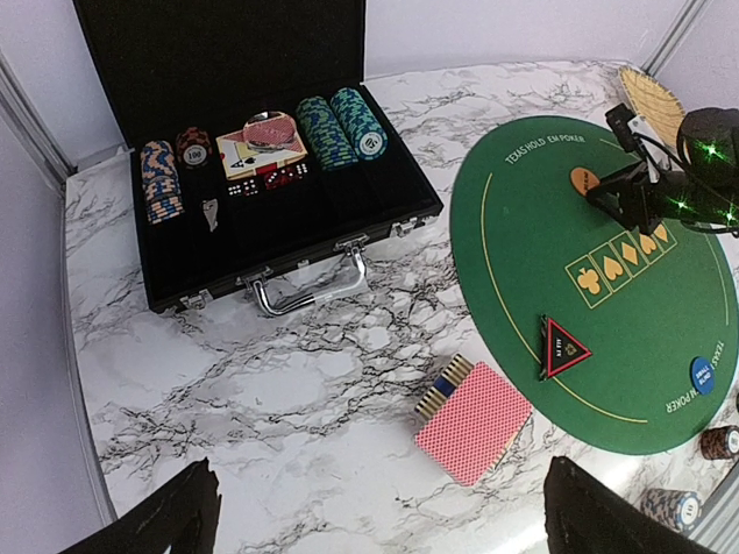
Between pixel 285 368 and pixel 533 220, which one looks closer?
pixel 285 368

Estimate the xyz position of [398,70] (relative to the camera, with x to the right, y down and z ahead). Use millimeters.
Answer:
(43, -309, 533)

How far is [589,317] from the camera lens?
38.2 cm

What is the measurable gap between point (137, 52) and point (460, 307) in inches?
16.10

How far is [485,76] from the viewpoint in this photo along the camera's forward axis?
21.52 inches

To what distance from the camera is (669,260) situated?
43.0 centimetres

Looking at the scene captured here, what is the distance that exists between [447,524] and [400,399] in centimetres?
12.1

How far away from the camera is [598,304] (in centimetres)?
39.0

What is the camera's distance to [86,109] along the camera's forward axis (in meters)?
0.37

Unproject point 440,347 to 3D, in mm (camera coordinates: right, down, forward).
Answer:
(66, 65, 357)

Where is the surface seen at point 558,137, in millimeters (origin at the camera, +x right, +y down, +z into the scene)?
(272, -202, 500)

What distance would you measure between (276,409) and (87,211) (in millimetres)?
326

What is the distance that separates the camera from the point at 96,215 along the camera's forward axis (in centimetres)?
38.0

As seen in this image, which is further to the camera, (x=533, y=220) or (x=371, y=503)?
(x=533, y=220)

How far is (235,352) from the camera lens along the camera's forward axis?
0.34 metres

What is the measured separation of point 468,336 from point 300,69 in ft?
1.13

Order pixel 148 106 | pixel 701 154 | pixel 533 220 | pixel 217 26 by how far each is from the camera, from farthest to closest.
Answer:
pixel 533 220 > pixel 148 106 > pixel 217 26 > pixel 701 154

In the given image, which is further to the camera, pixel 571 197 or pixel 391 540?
pixel 571 197

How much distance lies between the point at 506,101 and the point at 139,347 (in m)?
0.57

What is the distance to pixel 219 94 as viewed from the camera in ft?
1.26

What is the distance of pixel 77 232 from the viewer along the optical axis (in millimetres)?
369

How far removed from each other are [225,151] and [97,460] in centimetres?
35.7

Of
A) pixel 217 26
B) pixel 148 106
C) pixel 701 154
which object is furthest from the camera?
pixel 148 106
